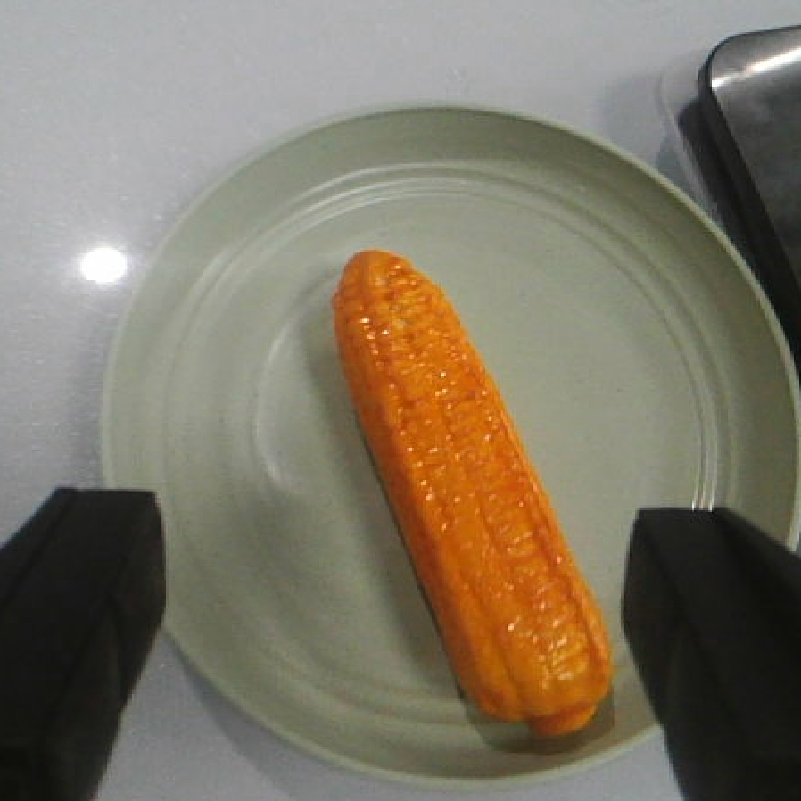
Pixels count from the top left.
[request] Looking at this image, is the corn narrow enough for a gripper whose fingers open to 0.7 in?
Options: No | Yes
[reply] No
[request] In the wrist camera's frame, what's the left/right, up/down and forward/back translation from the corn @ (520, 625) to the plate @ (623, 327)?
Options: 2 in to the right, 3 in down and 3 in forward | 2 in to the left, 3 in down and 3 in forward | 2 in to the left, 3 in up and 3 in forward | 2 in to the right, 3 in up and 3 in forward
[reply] 2 in to the right, 3 in up and 3 in forward
